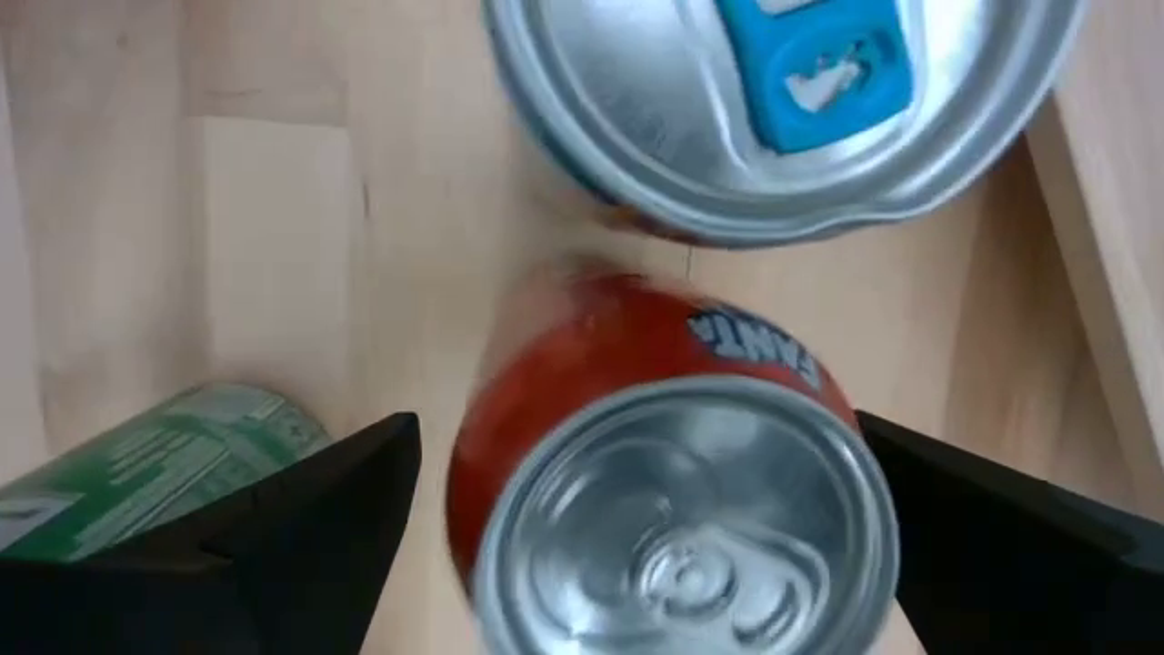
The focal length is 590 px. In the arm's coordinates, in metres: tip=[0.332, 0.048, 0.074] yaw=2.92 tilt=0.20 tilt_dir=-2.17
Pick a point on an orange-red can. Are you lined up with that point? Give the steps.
Orange-red can: at (673, 492)
Where the gripper would land: (636, 431)
Offset right in the picture ≈ -0.002 m
Offset up in the picture ≈ 0.006 m (measured in the arm's xy plane; from this camera angle, the point appears below the landing spot)
Picture right, in the arm's axes = (cos(yaw), sin(yaw)) = (cos(2.92), sin(2.92)) = (-0.976, 0.220)
Picture up, in the arm's axes = (-sin(yaw), cos(yaw)) = (-0.220, -0.976)
Move = offset right * picture right + offset up * picture up = -0.002 * (-0.976, 0.220) + 0.006 * (-0.220, -0.976) = (0.001, -0.006) m
Target = tip + move = (0.332, 0.048) + (0.001, -0.006) = (0.333, 0.042) m
Length of the move = sqrt(0.001^2 + (-0.006)^2) = 0.006 m
Lined up (within 0.02 m)? 0.006 < 0.02, so yes
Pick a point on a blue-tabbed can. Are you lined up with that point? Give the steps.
Blue-tabbed can: at (782, 110)
Where the gripper would land: (636, 431)
Offset right in the picture ≈ 0.011 m
Offset up in the picture ≈ 0.051 m
Picture right, in the arm's axes = (cos(yaw), sin(yaw)) = (cos(2.92), sin(2.92)) = (-0.976, 0.220)
Picture up, in the arm's axes = (-sin(yaw), cos(yaw)) = (-0.220, -0.976)
Move = offset right * picture right + offset up * picture up = 0.011 * (-0.976, 0.220) + 0.051 * (-0.220, -0.976) = (-0.022, -0.047) m
Target = tip + move = (0.332, 0.048) + (-0.022, -0.047) = (0.310, 0.001) m
Length of the move = sqrt((-0.022)^2 + (-0.047)^2) = 0.052 m
Lined up (within 0.02 m)? 0.052 >= 0.02, so no
